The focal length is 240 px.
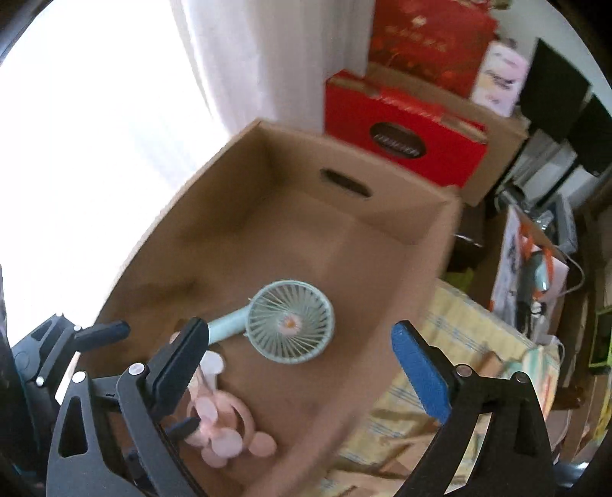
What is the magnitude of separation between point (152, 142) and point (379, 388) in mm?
323

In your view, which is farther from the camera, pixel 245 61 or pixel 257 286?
pixel 257 286

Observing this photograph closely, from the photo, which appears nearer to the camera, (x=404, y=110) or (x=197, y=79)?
(x=197, y=79)

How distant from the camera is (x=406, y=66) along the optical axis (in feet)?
1.022

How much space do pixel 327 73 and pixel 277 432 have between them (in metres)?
0.560

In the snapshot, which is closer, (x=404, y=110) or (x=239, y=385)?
(x=239, y=385)

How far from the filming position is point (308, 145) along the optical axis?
0.749 feet

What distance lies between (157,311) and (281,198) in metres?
0.213

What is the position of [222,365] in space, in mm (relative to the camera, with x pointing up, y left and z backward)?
(-119, 83, -219)

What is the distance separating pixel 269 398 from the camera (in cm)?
21.1

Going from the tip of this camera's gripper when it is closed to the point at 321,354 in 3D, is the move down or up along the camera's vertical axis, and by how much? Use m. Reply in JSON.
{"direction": "down", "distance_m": 0.068}

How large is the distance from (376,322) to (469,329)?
0.126m

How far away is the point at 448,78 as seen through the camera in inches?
11.10

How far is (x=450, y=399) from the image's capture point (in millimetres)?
53

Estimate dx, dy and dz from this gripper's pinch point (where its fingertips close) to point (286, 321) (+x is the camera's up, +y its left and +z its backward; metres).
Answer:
(-0.024, 0.014, -0.074)

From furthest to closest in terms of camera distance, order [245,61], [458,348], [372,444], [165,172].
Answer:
[165,172] > [458,348] > [372,444] > [245,61]

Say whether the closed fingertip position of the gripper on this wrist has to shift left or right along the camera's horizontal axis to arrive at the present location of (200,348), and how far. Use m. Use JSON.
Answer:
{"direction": "left", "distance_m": 0.045}

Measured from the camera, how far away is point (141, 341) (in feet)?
0.696

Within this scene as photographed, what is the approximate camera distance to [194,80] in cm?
19.9

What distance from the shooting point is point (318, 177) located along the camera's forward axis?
0.268 meters

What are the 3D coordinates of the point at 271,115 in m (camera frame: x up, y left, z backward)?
(0.152, 0.032, -0.225)

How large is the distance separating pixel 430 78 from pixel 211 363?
1.887ft

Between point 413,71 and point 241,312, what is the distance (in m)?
0.502

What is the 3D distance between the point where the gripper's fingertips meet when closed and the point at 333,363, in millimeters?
126

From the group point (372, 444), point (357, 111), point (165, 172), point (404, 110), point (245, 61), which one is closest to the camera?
point (245, 61)

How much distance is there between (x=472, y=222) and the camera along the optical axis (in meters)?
0.477

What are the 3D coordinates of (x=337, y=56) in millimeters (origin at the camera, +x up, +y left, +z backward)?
(379, -71, -329)
